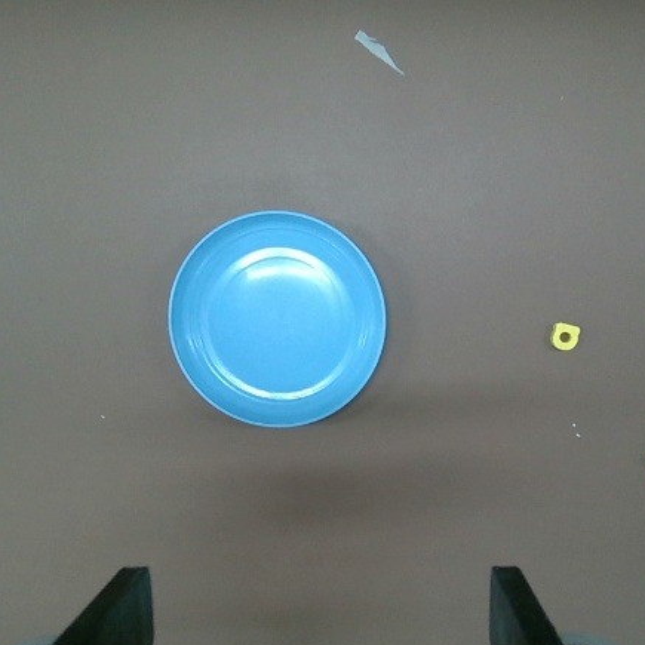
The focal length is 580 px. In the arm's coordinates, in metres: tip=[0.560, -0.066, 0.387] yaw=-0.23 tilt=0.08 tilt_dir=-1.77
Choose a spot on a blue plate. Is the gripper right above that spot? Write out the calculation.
Blue plate: pixel (276, 300)
Spot straight below the gripper: (347, 362)
Offset right in the picture ≈ -0.065 m
Offset up in the picture ≈ 0.059 m
Picture right, in the arm's axes = (cos(yaw), sin(yaw)) = (cos(-0.23), sin(-0.23)) = (0.974, -0.228)
Picture up, in the arm's axes = (-sin(yaw), cos(yaw)) = (0.228, 0.974)
Move = offset right · picture right + offset up · picture up = -0.065 · (0.974, -0.228) + 0.059 · (0.228, 0.974) = (-0.050, 0.072) m
New position = tip + move = (0.560, -0.066) + (-0.050, 0.072) = (0.510, 0.006) m
Length of the move = √((-0.050)² + 0.072²) = 0.088 m
Lined up (within 0.02 m)? 0.088 ≥ 0.02, so no
